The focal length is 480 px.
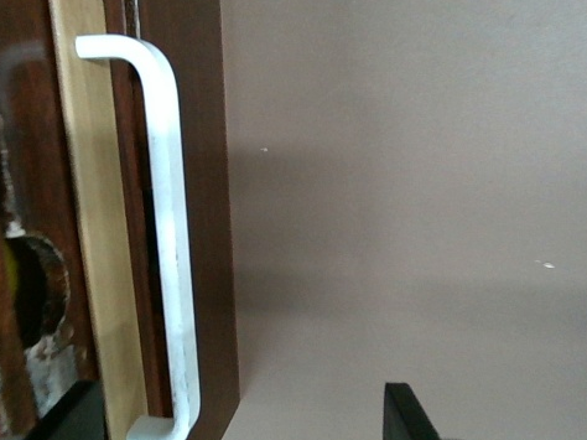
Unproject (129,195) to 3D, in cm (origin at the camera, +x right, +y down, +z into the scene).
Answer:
(-6.9, -1.0, 19.9)

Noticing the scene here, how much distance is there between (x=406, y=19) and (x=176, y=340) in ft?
0.720

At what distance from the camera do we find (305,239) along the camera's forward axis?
32.9 cm

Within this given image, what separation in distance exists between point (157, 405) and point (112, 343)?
0.054m

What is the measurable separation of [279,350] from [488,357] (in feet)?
0.474

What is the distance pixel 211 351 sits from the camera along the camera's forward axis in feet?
1.019

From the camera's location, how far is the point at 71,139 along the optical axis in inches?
6.41

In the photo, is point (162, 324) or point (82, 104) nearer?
point (82, 104)

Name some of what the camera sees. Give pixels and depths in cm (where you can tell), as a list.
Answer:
- drawer (171,72)
- pale backing strip (102,234): 18.1 cm

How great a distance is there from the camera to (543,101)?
0.277 metres

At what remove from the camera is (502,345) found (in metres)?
0.318

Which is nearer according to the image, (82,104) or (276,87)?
(82,104)

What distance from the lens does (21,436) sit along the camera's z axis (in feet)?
0.478

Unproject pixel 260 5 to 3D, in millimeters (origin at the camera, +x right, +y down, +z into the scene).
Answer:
(-21, -132, 297)

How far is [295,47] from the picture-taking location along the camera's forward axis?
0.980 feet

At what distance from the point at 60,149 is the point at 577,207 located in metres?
0.278

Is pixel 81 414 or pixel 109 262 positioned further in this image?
pixel 109 262

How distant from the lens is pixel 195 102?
0.271 m
